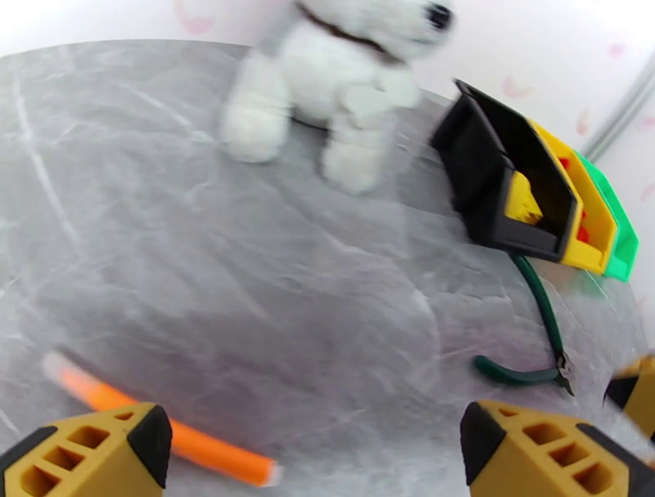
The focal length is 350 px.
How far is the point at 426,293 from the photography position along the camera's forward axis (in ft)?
0.787

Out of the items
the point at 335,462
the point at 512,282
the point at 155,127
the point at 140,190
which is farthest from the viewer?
the point at 512,282

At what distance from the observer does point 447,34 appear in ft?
0.505

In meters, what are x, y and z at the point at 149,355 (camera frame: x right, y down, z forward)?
(-0.089, 0.053, 0.160)

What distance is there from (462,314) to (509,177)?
0.375 ft

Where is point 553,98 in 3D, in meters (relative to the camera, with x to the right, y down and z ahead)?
(0.419, -0.281, 0.446)

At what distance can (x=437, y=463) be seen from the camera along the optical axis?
0.571ft

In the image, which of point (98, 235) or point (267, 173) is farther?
point (267, 173)

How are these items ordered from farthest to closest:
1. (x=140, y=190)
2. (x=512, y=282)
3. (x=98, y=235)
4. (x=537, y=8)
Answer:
(x=537, y=8), (x=512, y=282), (x=140, y=190), (x=98, y=235)

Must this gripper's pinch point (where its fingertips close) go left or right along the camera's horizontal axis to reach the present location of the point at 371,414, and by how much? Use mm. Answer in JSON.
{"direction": "right", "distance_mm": 28}

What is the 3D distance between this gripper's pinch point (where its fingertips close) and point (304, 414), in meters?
0.089

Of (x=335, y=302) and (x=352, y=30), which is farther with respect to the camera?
(x=335, y=302)

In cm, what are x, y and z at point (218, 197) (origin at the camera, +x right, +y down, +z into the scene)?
(-6.8, -4.0, 22.7)

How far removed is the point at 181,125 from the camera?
252 millimetres

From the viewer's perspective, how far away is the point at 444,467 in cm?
17.3

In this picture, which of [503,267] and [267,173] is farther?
[503,267]

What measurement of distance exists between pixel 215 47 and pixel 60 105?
19.8cm

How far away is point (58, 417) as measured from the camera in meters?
0.122

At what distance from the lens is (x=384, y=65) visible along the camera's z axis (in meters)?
0.194

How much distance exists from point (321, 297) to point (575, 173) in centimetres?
41.4

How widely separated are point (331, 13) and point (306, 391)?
0.702 ft

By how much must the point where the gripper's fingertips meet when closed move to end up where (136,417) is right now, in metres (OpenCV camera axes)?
(-0.052, -0.004, -0.014)

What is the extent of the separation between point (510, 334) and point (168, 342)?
0.833ft

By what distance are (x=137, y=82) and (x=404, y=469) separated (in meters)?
0.388

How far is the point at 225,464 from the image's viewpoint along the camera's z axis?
133 mm

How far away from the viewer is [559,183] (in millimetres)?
282

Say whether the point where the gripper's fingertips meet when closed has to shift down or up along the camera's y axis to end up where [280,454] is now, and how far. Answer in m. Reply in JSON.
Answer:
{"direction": "down", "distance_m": 0.054}
